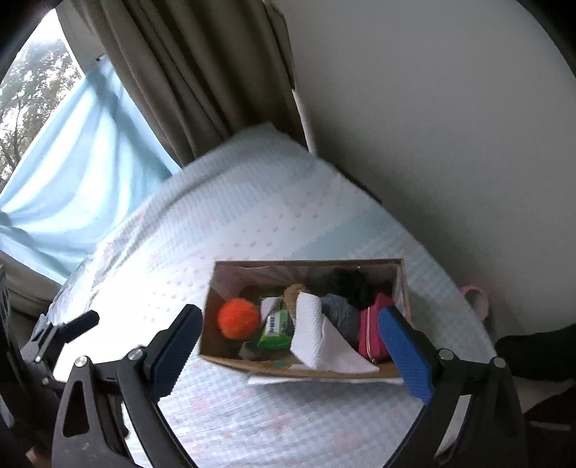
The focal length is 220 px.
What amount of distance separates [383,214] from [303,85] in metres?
0.526

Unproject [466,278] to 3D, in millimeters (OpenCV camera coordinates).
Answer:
(442, 84, 414)

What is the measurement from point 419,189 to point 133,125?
1.036m

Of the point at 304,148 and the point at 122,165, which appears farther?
the point at 122,165

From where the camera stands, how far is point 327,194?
504 mm

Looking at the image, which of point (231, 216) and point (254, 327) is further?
point (231, 216)

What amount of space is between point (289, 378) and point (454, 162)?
0.459 meters

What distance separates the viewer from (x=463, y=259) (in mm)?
404

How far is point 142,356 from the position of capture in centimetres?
6.9

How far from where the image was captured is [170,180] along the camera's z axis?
2.104ft

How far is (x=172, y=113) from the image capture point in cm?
57.9

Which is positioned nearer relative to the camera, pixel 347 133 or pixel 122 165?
pixel 347 133

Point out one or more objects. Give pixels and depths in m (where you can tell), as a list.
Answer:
- orange pompom (239,319): 0.335 m
- green tissue pack (275,327): 0.335 m
- beige curtain (202,71): 0.537 m
- pink pouch (372,331)
- cardboard box (208,342): 0.320 m
- white paper towel (317,335): 0.269 m

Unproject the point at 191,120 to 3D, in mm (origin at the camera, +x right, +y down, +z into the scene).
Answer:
(-337, -438, 637)

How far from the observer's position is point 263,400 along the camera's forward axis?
32.0 cm

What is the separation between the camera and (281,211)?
1.673 ft

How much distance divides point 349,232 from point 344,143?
1.178 feet

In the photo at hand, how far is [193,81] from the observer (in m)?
0.540
